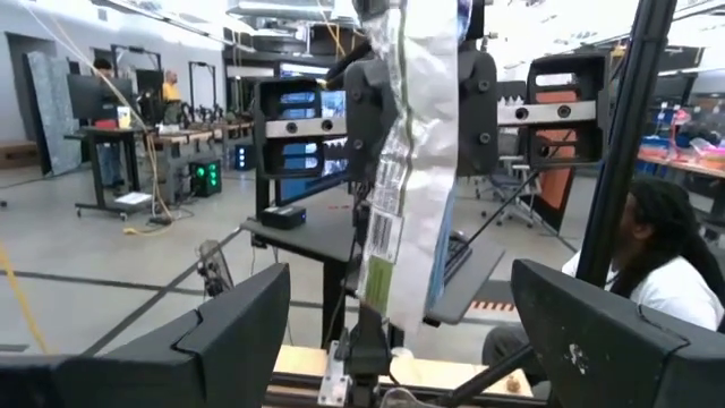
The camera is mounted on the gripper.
### Which one's nearer, the spot at (x=565, y=158) or the spot at (x=384, y=194)?
a) the spot at (x=565, y=158)
b) the spot at (x=384, y=194)
b

### Let me know the depth of the held bar at pixel (x=414, y=170).
a) 0.8 ft
b) 0.4 ft
b

### For the spot at (x=276, y=19) and the spot at (x=142, y=260), which is farther from the camera?
a) the spot at (x=142, y=260)
b) the spot at (x=276, y=19)
b

### What's the distance between the spot at (x=617, y=111) and the held bar at pixel (x=414, y=170)?
a) 12.1 ft
b) 1.8 ft
c) 6.4 ft
d) 3.4 ft
b

### Say the depth of the spot at (x=693, y=170).
a) 23.1 ft
b) 11.4 ft
b

### From the camera, how far is the spot at (x=617, y=111)?
a) 0.4 ft
b) 1.7 ft
c) 0.8 ft
b

